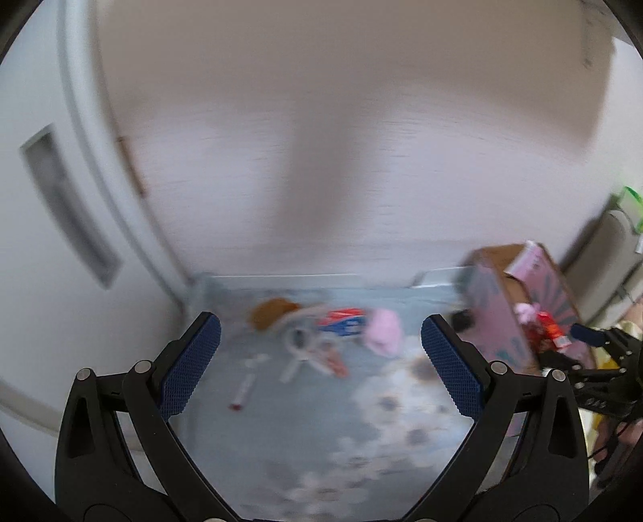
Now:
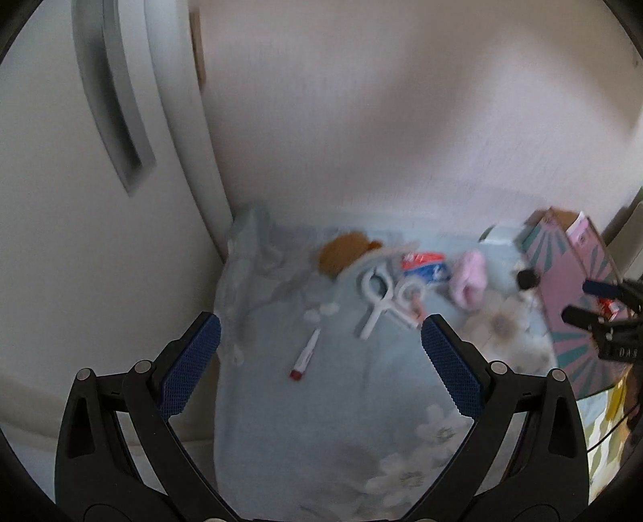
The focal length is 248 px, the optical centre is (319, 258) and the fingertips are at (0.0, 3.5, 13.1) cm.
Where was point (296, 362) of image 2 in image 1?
[236, 398]
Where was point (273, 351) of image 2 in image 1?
[220, 388]
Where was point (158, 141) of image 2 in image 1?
[120, 246]
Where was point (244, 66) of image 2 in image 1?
[170, 178]
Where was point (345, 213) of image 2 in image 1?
[277, 277]
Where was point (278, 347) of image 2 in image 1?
[224, 386]
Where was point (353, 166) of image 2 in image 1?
[271, 243]
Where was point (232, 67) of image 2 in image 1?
[163, 178]
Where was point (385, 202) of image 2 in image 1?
[306, 268]
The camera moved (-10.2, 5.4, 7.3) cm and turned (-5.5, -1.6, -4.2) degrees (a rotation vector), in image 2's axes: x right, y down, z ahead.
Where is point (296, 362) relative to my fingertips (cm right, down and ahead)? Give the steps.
Match in image 1: (236, 398)
Lens distortion: too large to triangulate
Estimated depth ≈ 25.5 cm
Right of the camera ≈ -2.5 cm
Down from the camera ≈ 11.5 cm
Offset = (right, down, depth) − fingertips = (-2.5, 11.5, 25.5) − (0.0, 3.5, 13.1) = (-2.5, 8.0, 12.4) cm
Between the fingers? no
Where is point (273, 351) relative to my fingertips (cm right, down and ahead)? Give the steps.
Match in image 1: (220, 388)
Lens distortion: too large to triangulate
Estimated depth ≈ 26.5 cm
Right of the camera ≈ -5.3 cm
Down from the camera ≈ 10.6 cm
Offset = (right, down, depth) − fingertips = (-5.3, 10.6, 26.5) − (0.0, 3.5, 13.1) = (-5.3, 7.1, 13.4) cm
Between the fingers? no
